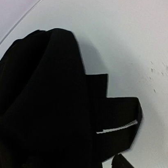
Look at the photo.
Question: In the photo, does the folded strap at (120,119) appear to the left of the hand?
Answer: No.

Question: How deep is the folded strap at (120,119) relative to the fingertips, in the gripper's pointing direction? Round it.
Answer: 4 inches.

